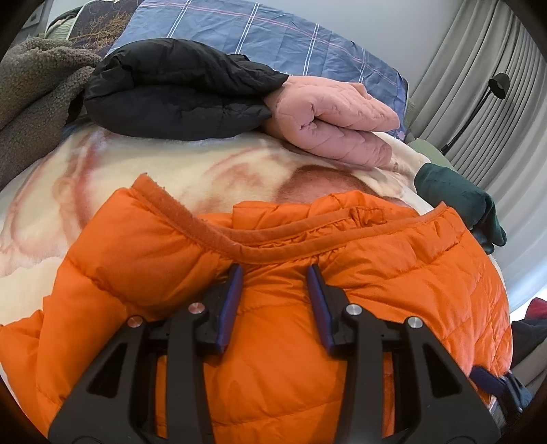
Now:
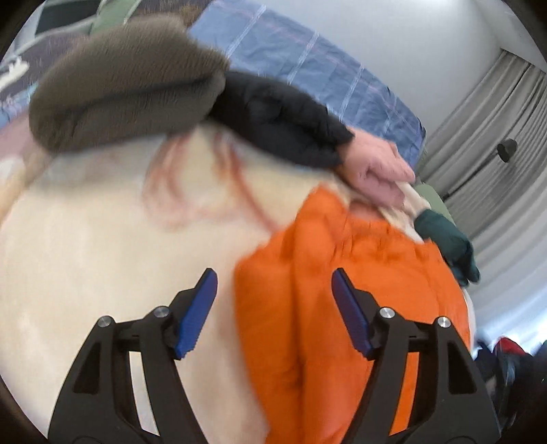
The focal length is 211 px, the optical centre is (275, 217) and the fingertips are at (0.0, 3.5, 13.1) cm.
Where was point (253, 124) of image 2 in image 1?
[91, 103]
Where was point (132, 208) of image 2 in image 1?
out of view
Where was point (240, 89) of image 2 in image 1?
[94, 71]
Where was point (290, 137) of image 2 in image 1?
[154, 101]
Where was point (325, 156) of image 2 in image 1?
[233, 113]
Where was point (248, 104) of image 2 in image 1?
[90, 81]
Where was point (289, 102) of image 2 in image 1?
[137, 55]
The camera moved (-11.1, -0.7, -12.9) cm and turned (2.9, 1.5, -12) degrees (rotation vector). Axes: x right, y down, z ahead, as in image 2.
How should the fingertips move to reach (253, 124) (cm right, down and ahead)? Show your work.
Same point in image 1: (91, 103)
Lens distortion: too large to triangulate
Depth by eye ≈ 24.2 cm
Right of the camera ≈ -2.7 cm
Down from the camera ≈ -11.4 cm
From the fingertips = (right, down, depth) - fingertips = (-2.7, -11.4, 24.2) - (0.0, 3.5, 13.1) = (-2.7, -14.9, 11.1) cm
If I closed now, would that point be between the fingertips? no
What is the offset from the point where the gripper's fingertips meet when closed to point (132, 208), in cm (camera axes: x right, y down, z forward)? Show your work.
Same point in image 1: out of view, so can't triangulate
Depth by eye ≈ 15.2 cm
Right of the camera ≈ -12.4 cm
Down from the camera ≈ -0.7 cm
From the fingertips = (right, down, depth) - fingertips = (-12.4, -0.7, 15.2) - (0.0, 3.5, 13.1) = (-12.4, -4.2, 2.1) cm
If I closed now, would that point be between the fingertips? no
